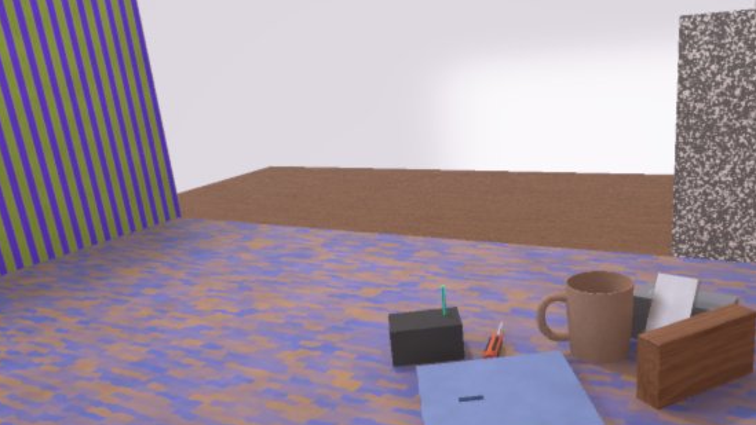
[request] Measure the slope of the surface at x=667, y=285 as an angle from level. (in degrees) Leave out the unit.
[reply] 61
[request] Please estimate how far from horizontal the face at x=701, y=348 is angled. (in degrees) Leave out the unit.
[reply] 90
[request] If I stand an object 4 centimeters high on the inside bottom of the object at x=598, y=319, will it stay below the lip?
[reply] yes
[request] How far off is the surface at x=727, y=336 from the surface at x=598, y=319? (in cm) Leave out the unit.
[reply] 12
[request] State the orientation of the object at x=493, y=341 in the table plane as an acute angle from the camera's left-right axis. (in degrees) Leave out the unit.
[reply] 72
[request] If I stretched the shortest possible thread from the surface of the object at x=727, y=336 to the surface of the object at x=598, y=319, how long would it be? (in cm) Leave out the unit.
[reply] 6
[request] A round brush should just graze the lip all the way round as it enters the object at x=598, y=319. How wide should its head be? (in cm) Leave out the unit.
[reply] 7
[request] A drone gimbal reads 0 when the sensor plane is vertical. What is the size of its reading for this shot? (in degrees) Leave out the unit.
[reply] 14
